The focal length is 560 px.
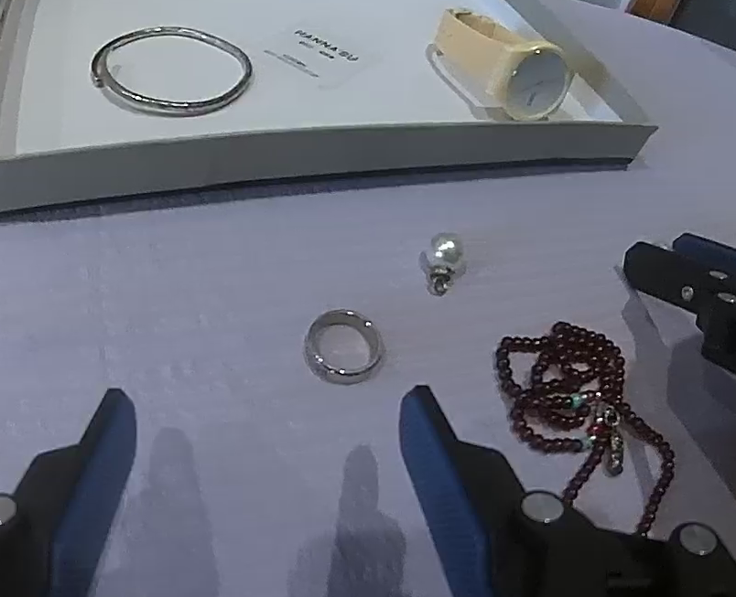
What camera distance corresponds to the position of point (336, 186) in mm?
202

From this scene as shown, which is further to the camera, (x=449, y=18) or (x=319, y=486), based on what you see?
(x=449, y=18)

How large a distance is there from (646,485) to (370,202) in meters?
0.14

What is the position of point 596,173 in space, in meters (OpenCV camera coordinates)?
(0.114, -0.059, 0.255)

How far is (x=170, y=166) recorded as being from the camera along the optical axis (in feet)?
0.54

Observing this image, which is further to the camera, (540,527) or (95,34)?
(95,34)

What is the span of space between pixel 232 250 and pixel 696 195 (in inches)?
10.06

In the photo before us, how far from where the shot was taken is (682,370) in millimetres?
197

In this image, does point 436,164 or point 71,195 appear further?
point 436,164

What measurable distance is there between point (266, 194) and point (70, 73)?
0.359 feet

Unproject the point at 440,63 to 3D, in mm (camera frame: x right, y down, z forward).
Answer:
(41, -120, 273)

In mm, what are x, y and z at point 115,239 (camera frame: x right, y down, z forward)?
(-79, -19, 164)

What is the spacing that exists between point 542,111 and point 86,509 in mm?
250

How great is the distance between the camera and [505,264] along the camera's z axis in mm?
202

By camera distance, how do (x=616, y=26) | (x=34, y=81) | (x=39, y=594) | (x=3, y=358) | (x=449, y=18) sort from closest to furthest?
(x=39, y=594), (x=3, y=358), (x=34, y=81), (x=449, y=18), (x=616, y=26)

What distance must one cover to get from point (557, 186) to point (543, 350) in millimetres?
92

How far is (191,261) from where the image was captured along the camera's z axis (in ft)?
0.55

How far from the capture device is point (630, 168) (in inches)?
10.53

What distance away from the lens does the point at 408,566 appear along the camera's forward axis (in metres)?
0.13

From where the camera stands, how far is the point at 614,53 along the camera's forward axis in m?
0.36

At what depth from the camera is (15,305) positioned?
141mm

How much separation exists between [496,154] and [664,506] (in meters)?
0.15

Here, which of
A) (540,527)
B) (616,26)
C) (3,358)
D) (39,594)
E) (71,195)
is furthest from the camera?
(616,26)
